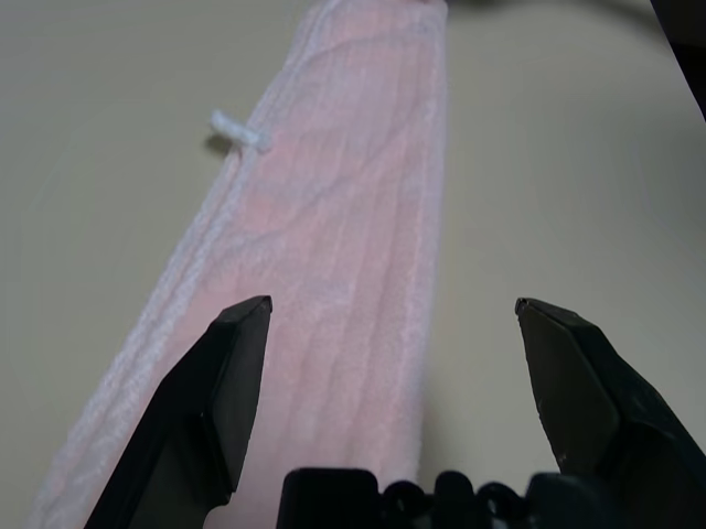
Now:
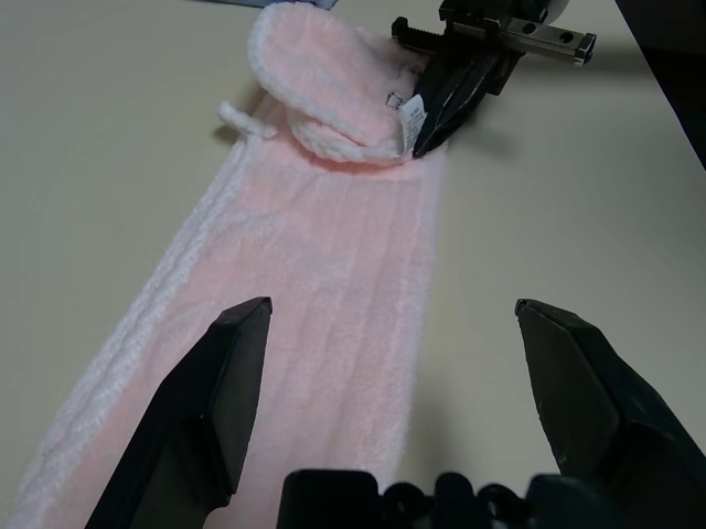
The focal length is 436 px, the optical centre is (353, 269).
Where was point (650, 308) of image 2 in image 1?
[658, 328]
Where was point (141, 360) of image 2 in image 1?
[141, 401]
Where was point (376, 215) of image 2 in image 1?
[378, 235]
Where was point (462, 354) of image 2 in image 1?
[470, 384]
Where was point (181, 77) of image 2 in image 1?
[169, 82]
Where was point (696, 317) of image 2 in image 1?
[704, 337]
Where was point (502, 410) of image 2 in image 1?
[511, 443]
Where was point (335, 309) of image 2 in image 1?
[339, 339]
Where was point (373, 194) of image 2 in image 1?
[374, 212]
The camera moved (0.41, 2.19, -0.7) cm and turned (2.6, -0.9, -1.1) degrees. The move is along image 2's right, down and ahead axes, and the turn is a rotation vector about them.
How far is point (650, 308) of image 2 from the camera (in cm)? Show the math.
Same point in image 1: (658, 328)
Lens distortion: small
Corrected for the turn = (658, 328) rotated by (-2.6, 0.9, 1.1) degrees = (669, 355)
Disparity in y = 355 - 308 = 47 px
Pixels from centre = 355 - 269 = 86 px
Depth = (focal length * move down - pixels from centre * move ahead) / disparity = (436 * 2.19 - 86 * (-0.7)) / 47 = (954.84 - (-60.2)) / 47 = 1015.04 / 47 = 21.6 cm
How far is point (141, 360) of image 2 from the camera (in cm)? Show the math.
Same point in image 1: (141, 401)
Lens distortion: small
Corrected for the turn = (141, 401) rotated by (-2.6, 0.9, 1.1) degrees = (144, 418)
Disparity in y = 418 - 360 = 58 px
Pixels from centre = 418 - 269 = 149 px
Depth = (focal length * move down - pixels from centre * move ahead) / disparity = (436 * 2.19 - 149 * (-0.7)) / 58 = (954.84 - (-104.3)) / 58 = 1059.14 / 58 = 18.3 cm
